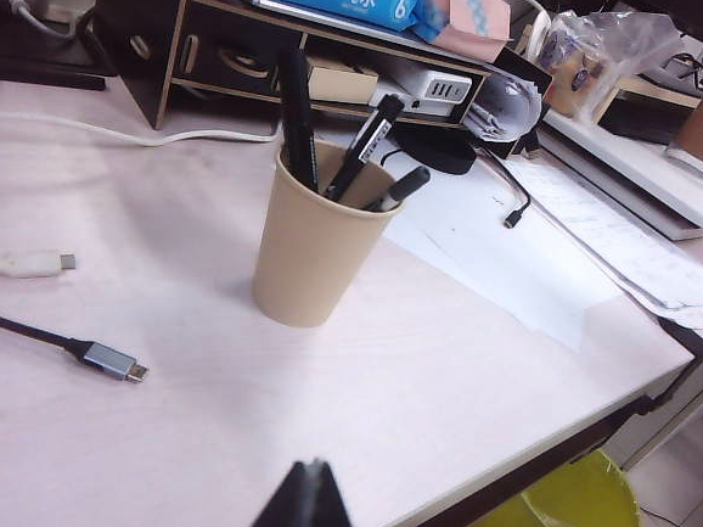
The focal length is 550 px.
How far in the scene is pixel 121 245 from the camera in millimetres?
330

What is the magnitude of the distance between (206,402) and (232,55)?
11.35 inches

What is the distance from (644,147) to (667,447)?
1002mm

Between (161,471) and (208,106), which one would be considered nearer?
(161,471)

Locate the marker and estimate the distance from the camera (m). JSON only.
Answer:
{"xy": [298, 117], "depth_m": 0.287}

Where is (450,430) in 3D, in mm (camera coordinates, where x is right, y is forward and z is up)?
(56, 311, -94)

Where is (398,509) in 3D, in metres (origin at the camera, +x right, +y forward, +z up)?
(0.022, 0.259, -0.115)

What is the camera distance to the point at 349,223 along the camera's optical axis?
27.9 cm

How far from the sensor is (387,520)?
0.831 ft

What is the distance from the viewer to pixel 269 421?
27.1 cm

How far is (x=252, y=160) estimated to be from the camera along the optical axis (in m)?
0.473

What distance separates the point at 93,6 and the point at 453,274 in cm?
44.0

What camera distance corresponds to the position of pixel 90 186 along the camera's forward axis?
0.363 metres

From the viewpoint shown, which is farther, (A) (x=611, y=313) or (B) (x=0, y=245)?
(A) (x=611, y=313)

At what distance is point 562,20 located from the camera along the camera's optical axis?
0.821 meters

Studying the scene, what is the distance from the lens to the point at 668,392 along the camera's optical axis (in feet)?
1.571

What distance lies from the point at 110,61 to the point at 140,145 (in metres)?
0.141

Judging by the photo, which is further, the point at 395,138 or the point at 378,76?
the point at 395,138
